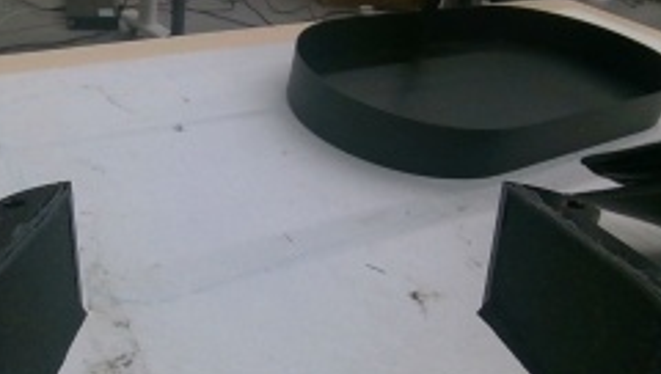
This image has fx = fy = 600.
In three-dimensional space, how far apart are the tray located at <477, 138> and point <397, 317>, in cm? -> It comes to 12.3 cm.
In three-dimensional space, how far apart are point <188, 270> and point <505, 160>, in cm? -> It comes to 19.0 cm.
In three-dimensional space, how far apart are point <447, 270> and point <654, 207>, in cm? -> It comes to 9.1 cm.
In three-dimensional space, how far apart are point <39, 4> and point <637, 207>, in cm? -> It comes to 238.7 cm.
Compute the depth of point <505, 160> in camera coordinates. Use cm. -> It's 34.1 cm away.
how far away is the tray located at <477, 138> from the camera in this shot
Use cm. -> About 32.1 cm from the camera.
